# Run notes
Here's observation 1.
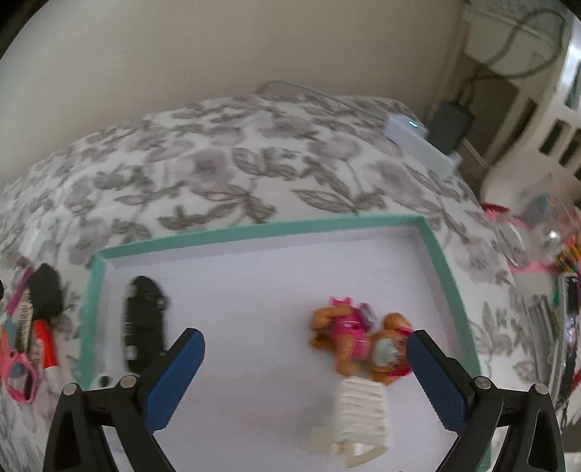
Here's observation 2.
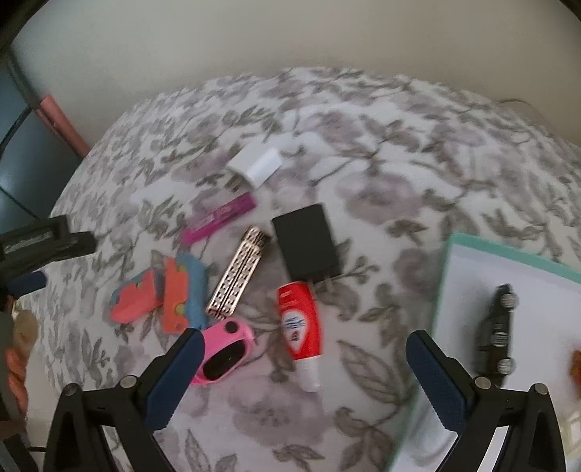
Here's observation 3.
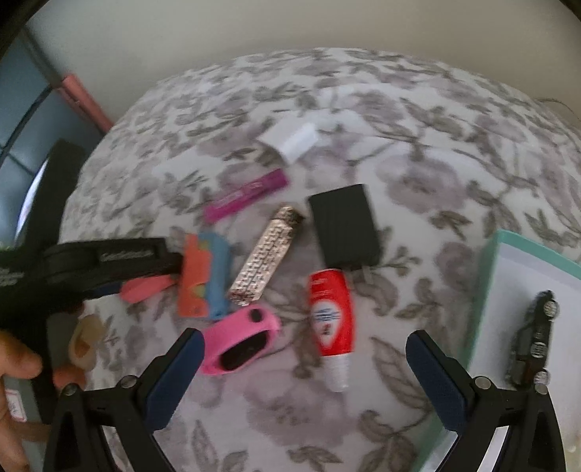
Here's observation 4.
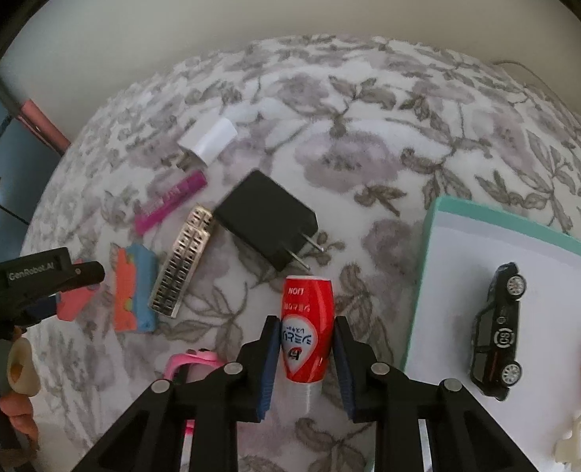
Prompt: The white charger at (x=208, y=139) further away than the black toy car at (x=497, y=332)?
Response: Yes

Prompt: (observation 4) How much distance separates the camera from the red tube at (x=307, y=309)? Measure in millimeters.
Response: 102 mm

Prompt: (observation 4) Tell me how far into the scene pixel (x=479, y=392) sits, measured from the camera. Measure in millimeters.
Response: 86 mm

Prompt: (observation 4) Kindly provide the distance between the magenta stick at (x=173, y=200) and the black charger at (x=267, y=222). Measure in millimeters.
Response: 106 mm

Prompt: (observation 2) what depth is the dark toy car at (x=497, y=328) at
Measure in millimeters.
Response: 106 mm

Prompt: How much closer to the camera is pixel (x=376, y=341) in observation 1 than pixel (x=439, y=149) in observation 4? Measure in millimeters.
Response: 23 mm

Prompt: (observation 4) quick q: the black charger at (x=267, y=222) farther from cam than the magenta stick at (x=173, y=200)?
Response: No

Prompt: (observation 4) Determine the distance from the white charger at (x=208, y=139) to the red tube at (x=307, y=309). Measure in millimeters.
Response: 168 mm

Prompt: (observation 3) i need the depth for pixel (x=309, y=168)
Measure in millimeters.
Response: 217 mm

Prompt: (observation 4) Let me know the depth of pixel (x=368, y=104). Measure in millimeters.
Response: 195 mm

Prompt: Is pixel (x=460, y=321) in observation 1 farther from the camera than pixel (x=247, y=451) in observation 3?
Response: Yes

